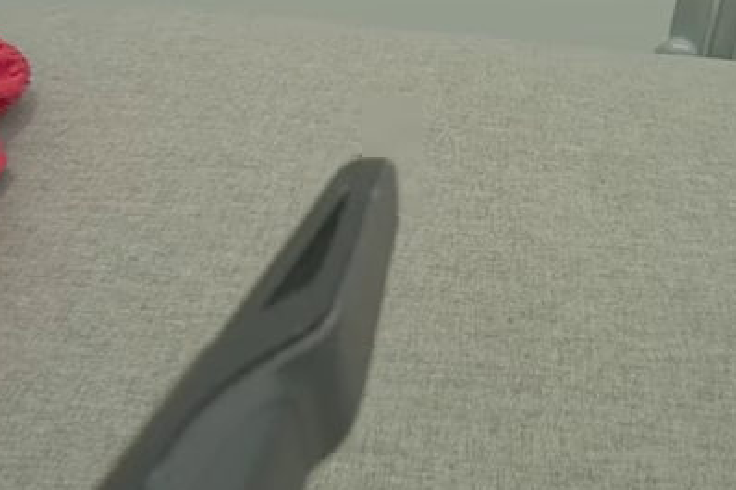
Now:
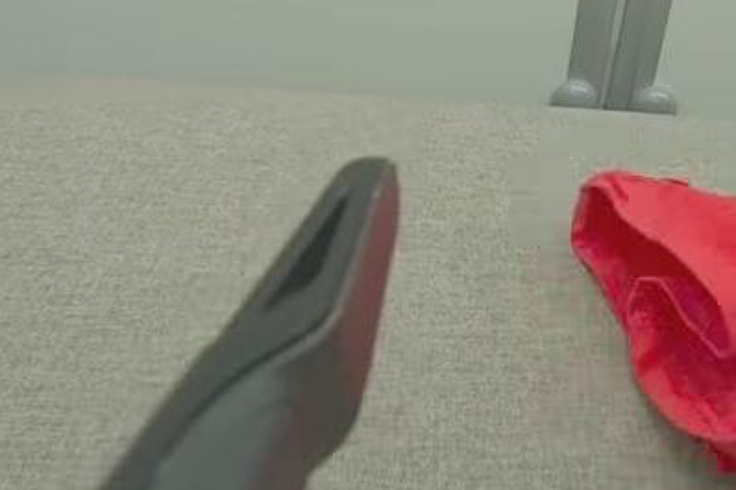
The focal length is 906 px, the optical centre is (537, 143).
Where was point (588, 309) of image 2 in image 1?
[722, 229]
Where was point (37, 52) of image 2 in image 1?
[167, 0]
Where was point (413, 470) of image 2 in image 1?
[570, 357]
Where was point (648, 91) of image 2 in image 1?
out of view
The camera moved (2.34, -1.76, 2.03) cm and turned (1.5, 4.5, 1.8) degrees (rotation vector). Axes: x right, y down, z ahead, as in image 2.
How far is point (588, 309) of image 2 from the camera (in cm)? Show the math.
Same point in image 1: (722, 229)
Lens distortion: small
Corrected for the turn = (722, 229) rotated by (-1.5, -4.5, -1.8) degrees = (652, 247)
Shift in x = 652 - 588 = 64 px
Pixels from centre = 652 - 537 = 115 px
Depth = (focal length * move right - pixels from centre * move ahead) / shift = (906 * 2.34 - 115 * 2.03) / 64 = (2120.04 - 233.45) / 64 = 1886.59 / 64 = 29.5 cm
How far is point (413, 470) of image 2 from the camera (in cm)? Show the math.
Same point in image 1: (570, 357)
Lens distortion: small
Corrected for the turn = (570, 357) rotated by (-1.5, -4.5, -1.8) degrees = (506, 382)
Shift in x = 506 - 413 = 93 px
Pixels from centre = 506 - 537 = -31 px
Depth = (focal length * move right - pixels from centre * move ahead) / shift = (906 * 2.34 - (-31) * 2.03) / 93 = (2120.04 - (-62.93)) / 93 = 2182.97 / 93 = 23.5 cm
